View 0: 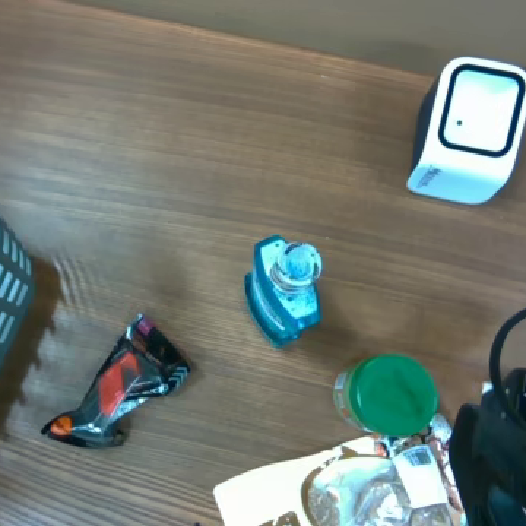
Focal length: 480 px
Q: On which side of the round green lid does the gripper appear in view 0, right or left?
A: left
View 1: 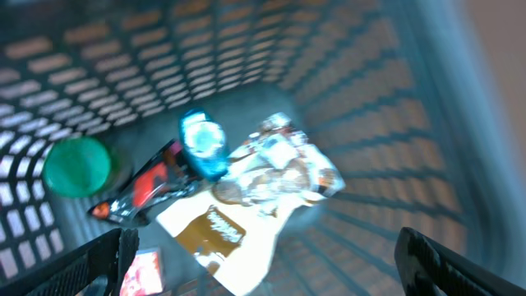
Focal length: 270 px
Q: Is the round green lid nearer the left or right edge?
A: left
